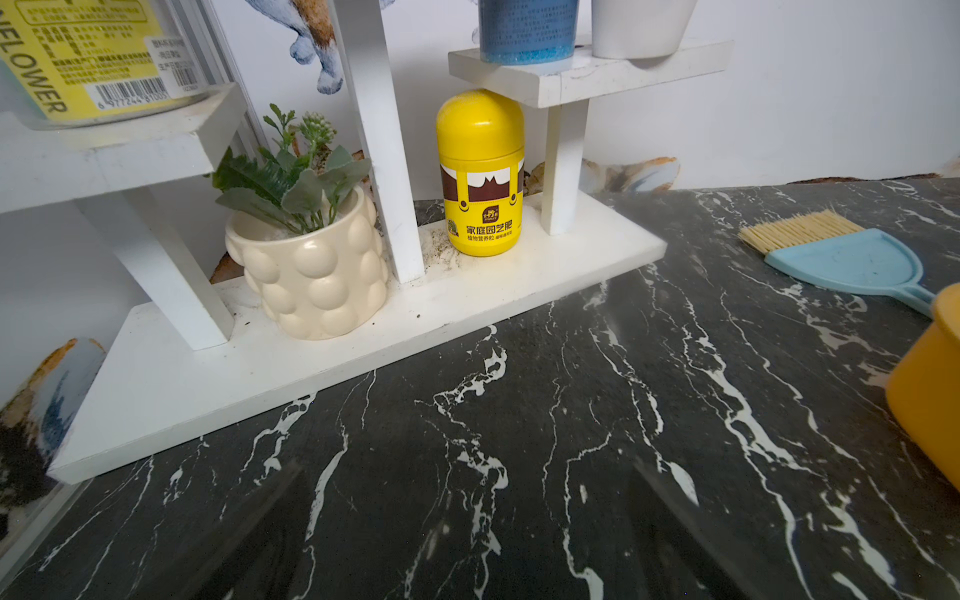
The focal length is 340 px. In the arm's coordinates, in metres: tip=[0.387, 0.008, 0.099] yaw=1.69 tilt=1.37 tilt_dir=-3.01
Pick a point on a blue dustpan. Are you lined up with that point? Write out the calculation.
Blue dustpan: at (865, 263)
Going straight down, the gripper lands at: (480, 580)
Gap right in the picture ≈ 0.336 m
Gap up in the picture ≈ 0.196 m
Picture right, in the arm's axes = (cos(yaw), sin(yaw)) = (cos(1.69), sin(1.69)) = (-0.119, 0.993)
Picture up, in the arm's axes = (-sin(yaw), cos(yaw)) = (-0.993, -0.119)
Move = gap right · picture right + gap up · picture up = 0.336 · (-0.119, 0.993) + 0.196 · (-0.993, -0.119) = (-0.235, 0.310) m
Goal = tip + move = (0.387, 0.008) + (-0.235, 0.310) = (0.152, 0.318) m
Distance to move = √((-0.235)² + 0.310²) = 0.389 m
Lined up (within 0.02 m)? 0.389 ≥ 0.02, so no
